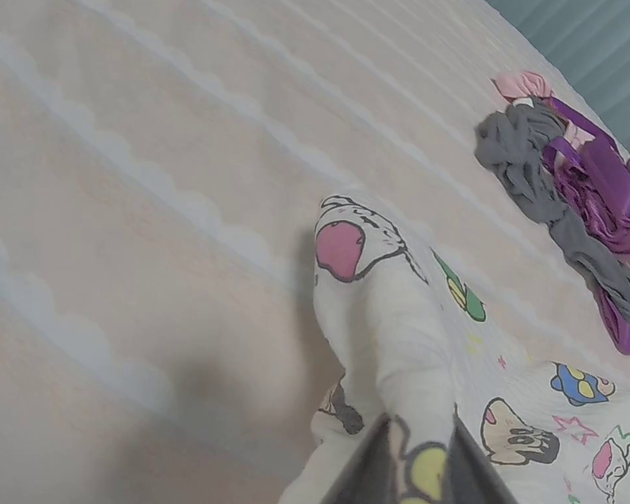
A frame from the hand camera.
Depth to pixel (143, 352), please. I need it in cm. 12.9
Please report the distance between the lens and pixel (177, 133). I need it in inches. 7.1
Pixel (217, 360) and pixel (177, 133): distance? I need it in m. 0.119
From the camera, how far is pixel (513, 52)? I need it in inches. 24.7
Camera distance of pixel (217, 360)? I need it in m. 0.138
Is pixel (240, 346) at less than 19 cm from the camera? Yes.
